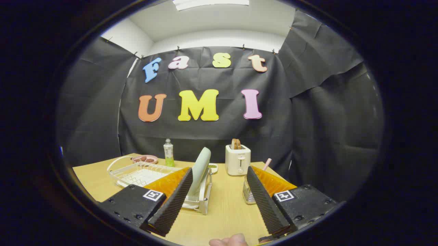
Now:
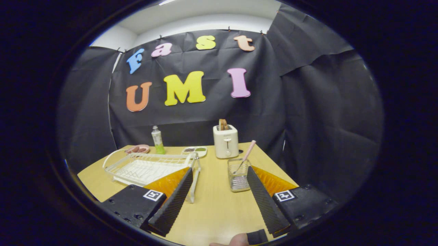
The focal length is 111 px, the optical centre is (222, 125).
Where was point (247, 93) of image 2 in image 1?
[259, 115]
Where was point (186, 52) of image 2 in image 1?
[203, 68]
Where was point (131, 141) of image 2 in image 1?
[138, 151]
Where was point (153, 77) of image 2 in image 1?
[168, 89]
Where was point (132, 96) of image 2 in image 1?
[145, 106]
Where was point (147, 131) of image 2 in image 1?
[158, 143]
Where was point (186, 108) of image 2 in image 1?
[199, 125]
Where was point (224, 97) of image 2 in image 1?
[237, 118]
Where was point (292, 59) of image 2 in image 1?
[302, 80]
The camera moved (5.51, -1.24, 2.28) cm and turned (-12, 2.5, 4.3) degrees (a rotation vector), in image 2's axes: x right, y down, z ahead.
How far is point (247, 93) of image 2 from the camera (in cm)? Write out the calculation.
Same point in image 1: (259, 115)
Lens distortion: too large to triangulate
Estimated depth ≈ 88.4 cm
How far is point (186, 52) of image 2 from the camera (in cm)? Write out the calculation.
Same point in image 1: (203, 68)
Lens distortion: too large to triangulate
Estimated depth ≈ 74.9 cm
